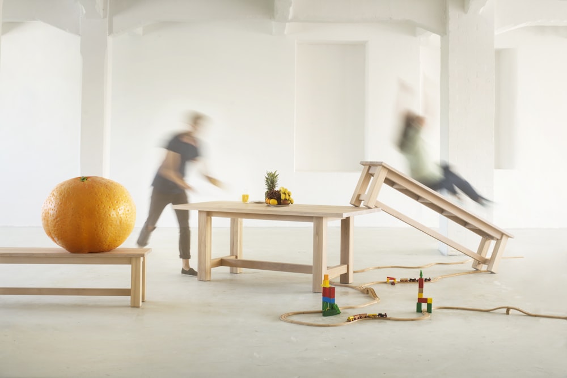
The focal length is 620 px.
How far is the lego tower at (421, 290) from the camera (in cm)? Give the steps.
Opposite edges: (421, 270), (419, 313)
Physical span ≈ 29.1 cm
Span in pixels = √((421 - 419)² + (313 - 270)²) = 43 px
Depth = focal length × physical span / span in pixels = 620 × 29.1 / 43 = 419.6 cm
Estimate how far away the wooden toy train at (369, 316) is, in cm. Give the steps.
Opposite edges: (346, 318), (386, 314)
Physical span ≈ 25.7 cm
Span in pixels = √((386 - 346)² + (318 - 314)²) = 40 px
Depth = focal length × physical span / span in pixels = 620 × 25.7 / 40 = 398.4 cm
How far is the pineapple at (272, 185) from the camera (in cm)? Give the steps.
Opposite edges: (275, 170), (277, 203)
Physical span ≈ 29.7 cm
Span in pixels = √((277 - 275)² + (203 - 170)²) = 33 px
Depth = focal length × physical span / span in pixels = 620 × 29.7 / 33 = 558.0 cm
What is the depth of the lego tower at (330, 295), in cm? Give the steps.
Opposite edges: (327, 274), (330, 316)
Physical span ≈ 27.6 cm
Span in pixels = √((330 - 327)² + (316 - 274)²) = 42 px
Depth = focal length × physical span / span in pixels = 620 × 27.6 / 42 = 407.4 cm
